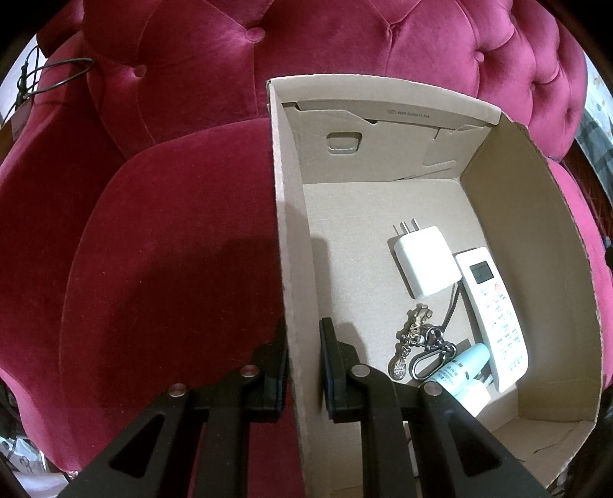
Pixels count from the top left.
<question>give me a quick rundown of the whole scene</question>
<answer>An open cardboard box sits on a tufted red velvet seat, with a black gripper reaching in from the bottom of the view. Inside the box are a white charger with metal prongs, a white remote, a metal keychain with a dark strap, and a small pale blue bottle with a white part.</answer>
<question>Quick check: how far is the white remote at (492, 313) from the white charger at (425, 261) (inches)? Reply in plain English.</question>
<answer>About 3.2 inches, straight-line.</answer>
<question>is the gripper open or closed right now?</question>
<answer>It's open, with a gap between the two black fingers.</answer>
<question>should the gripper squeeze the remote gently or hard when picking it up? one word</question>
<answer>Gently</answer>
<question>Based on this photo, what's the distance between the small pale blue bottle at (459, 369) and the metal keychain at (415, 340) (inches)? Reply in plain English.</question>
<answer>About 1.8 inches, straight-line.</answer>
<question>Camera distance of the white remote at (492, 313) (inches)? Reply in plain English.</question>
<answer>I'd say 5.9 inches.</answer>
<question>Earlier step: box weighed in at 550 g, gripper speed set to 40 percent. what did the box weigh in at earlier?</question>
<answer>550 g</answer>
